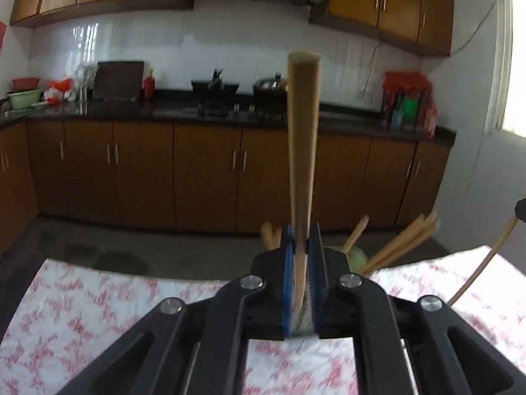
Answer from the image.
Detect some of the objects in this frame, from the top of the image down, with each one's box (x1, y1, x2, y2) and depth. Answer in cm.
dark cutting board: [92, 61, 145, 101], 148.0 cm
red bottle: [143, 69, 156, 100], 155.5 cm
cooking pot: [191, 69, 240, 96], 137.4 cm
red plastic bag: [382, 71, 433, 95], 189.0 cm
cooking pot: [253, 73, 287, 95], 150.5 cm
black gas stove: [192, 95, 287, 122], 157.8 cm
red bottle: [424, 100, 438, 138], 173.1 cm

